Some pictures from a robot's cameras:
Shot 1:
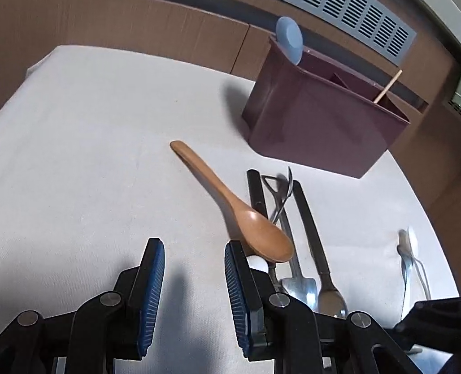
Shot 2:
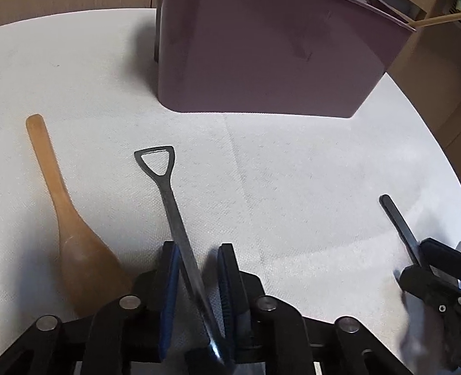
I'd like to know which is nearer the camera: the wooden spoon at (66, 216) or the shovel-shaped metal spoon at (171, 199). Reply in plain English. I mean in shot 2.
Weighing the wooden spoon at (66, 216) against the shovel-shaped metal spoon at (171, 199) for camera distance, the nearer is the wooden spoon.
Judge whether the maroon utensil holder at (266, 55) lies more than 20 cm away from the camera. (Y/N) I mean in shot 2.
N
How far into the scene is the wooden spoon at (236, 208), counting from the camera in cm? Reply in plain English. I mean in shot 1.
The scene depth at the wooden spoon at (236, 208) is 20.8 cm.
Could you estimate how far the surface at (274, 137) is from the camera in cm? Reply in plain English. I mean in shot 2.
The surface at (274, 137) lies at roughly 18.5 cm from the camera.
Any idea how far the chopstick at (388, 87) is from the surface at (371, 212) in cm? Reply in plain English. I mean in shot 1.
A string stretched from the chopstick at (388, 87) to the surface at (371, 212) would measure 17.2 cm.
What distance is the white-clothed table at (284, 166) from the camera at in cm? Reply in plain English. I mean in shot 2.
Along the camera's viewing axis, the white-clothed table at (284, 166) is 17.2 cm out.
